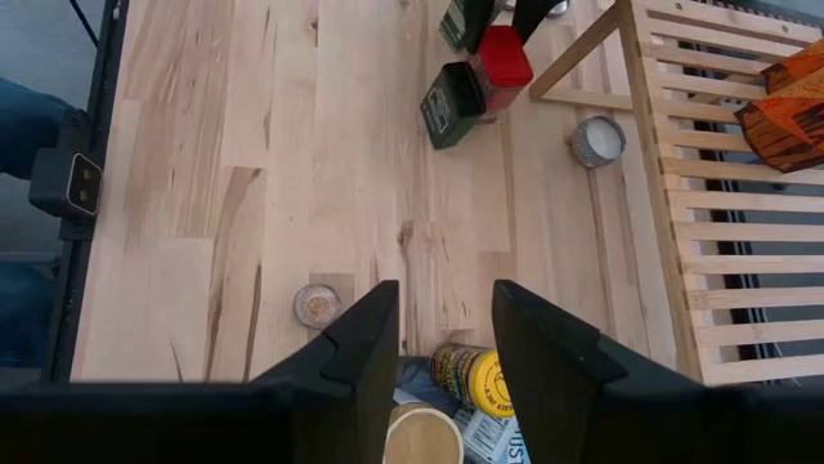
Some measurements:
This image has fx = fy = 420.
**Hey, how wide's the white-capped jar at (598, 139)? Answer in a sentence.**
I'd put it at 2.7 inches.

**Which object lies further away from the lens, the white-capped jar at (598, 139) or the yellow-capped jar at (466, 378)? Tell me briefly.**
The white-capped jar, by depth.

